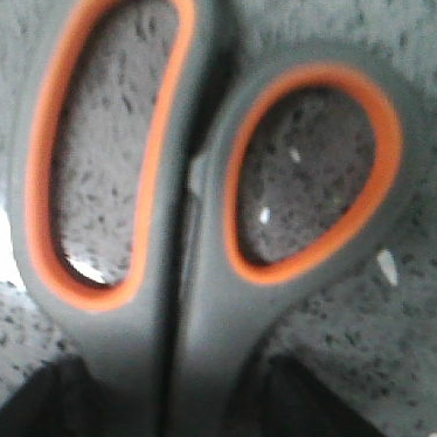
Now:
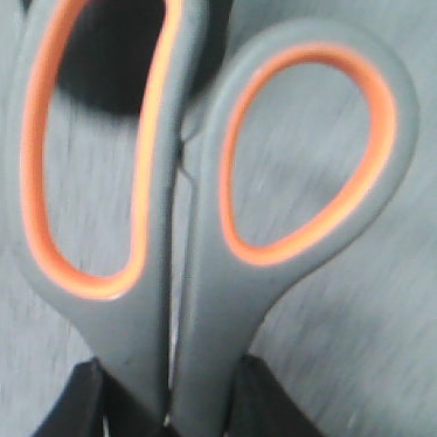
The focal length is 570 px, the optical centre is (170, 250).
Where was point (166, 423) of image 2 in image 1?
moved
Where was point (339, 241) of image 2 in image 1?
moved
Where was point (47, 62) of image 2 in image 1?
moved
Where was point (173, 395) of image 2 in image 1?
moved
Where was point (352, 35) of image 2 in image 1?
moved
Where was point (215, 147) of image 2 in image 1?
moved
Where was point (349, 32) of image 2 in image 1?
moved
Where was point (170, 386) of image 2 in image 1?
moved
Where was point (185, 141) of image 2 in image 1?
moved
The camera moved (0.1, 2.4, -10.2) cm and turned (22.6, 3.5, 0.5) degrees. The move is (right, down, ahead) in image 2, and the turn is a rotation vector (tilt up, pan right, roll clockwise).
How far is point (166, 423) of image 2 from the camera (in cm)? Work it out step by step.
In image 1: it moved, so can't triangulate
Depth ≈ 10.9 cm
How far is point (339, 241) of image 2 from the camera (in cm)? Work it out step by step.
In image 1: it moved, so can't triangulate
Depth ≈ 9.9 cm
